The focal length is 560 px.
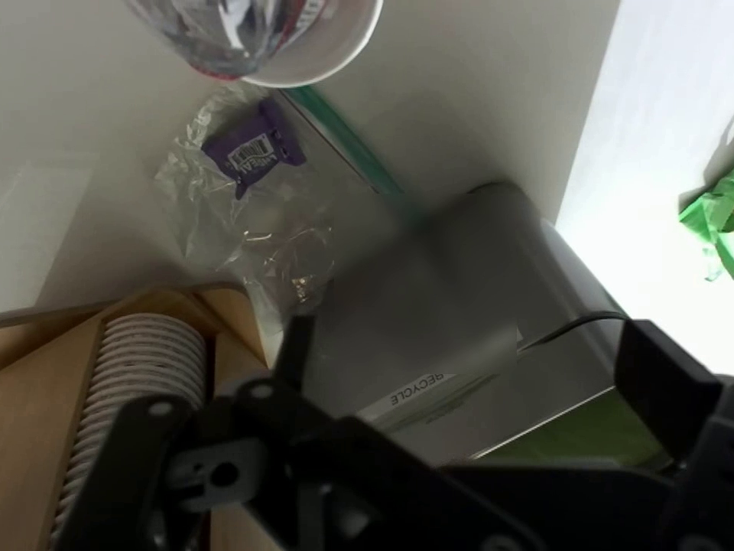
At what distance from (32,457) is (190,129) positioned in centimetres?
23.0

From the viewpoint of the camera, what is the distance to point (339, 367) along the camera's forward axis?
0.40 m

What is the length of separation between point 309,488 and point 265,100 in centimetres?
32.6

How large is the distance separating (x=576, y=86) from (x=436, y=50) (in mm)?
116

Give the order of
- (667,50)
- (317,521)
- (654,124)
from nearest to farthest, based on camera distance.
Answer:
(317,521)
(667,50)
(654,124)

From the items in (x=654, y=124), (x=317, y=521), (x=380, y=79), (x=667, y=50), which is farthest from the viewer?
(x=654, y=124)

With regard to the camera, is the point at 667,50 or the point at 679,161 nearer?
the point at 667,50

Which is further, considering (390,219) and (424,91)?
(390,219)

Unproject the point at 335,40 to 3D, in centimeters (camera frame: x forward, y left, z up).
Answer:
(25.5, 1.4, 10.6)

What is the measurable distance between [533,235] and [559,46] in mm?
135

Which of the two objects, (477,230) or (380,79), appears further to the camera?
(477,230)

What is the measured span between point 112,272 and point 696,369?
0.41 meters

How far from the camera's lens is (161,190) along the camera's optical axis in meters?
0.40

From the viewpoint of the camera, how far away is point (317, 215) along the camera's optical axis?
43.8 centimetres

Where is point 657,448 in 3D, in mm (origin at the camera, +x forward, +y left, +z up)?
(354, -182, -109)

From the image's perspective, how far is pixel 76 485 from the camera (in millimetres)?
311

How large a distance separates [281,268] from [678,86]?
342 millimetres

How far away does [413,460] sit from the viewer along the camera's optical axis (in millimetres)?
88

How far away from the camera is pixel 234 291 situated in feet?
1.50

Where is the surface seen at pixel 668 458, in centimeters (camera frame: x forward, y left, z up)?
(35.0, -18.7, -11.3)

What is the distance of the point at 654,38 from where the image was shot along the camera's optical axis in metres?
0.41

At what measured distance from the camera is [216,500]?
115mm

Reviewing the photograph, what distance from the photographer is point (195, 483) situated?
0.359 ft
